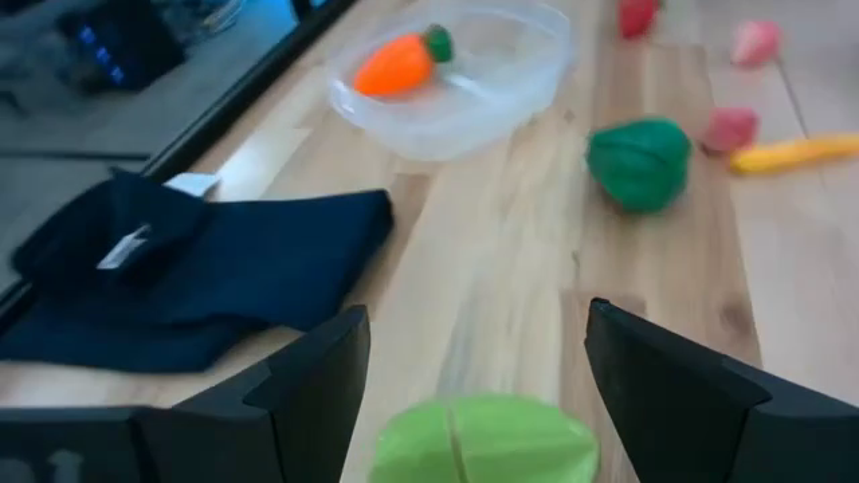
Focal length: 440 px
Input: How far do the fingertips need to slide left or right to match up with the dark green toy pepper near column 639, row 149?
Options: left: 9.3 cm | right: 9.3 cm
Output: right: 9.3 cm
Input: In the approach direction, what's the distance between the fingertips and the dark green toy pepper near column 639, row 149?
Options: 20.2 cm | 32.4 cm | 12.6 cm
Output: 12.6 cm
Input: In the camera's picture, would you move the gripper up or down to point at the dark green toy pepper near column 639, row 149?
Options: up | down
Output: up
